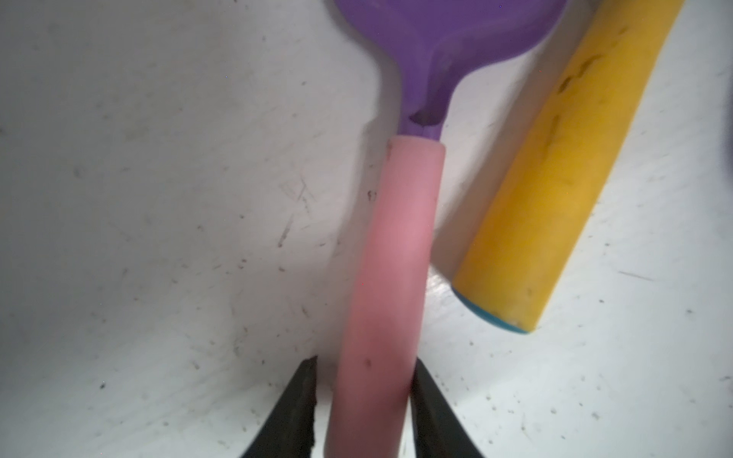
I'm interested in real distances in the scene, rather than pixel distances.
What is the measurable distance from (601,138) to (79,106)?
0.500 ft

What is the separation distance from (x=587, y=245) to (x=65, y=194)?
177mm

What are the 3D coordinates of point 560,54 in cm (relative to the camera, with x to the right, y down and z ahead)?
(6.3, -5.0, 8.1)

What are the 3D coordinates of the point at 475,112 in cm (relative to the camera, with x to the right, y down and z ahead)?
(3.6, -3.4, 8.3)

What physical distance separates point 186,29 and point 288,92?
0.112 feet

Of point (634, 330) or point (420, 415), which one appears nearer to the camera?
point (420, 415)

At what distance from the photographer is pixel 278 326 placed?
94 mm

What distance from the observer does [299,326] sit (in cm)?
9.4

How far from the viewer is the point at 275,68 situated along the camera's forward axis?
79 millimetres

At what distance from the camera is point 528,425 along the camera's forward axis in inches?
4.06

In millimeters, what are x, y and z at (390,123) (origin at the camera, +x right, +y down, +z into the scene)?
(9, -30, 83)

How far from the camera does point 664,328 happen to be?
0.098m

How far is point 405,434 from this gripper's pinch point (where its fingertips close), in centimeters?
3.4

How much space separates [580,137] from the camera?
0.227 feet

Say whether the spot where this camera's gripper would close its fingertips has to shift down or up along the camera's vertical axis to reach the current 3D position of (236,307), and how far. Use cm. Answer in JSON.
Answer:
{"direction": "up", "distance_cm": 2.2}

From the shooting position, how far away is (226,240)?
8.8 centimetres

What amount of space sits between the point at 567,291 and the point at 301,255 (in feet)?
0.319

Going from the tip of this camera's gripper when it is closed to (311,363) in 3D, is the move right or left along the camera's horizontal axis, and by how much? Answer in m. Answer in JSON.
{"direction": "left", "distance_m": 0.018}

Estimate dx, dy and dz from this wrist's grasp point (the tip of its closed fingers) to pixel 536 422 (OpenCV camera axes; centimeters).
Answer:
(7.0, 2.4, 0.8)

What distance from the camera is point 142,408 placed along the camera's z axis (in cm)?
9.6

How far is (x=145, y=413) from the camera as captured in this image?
97 millimetres

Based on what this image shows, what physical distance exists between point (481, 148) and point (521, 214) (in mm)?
25

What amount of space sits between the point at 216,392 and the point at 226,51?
4.37 inches
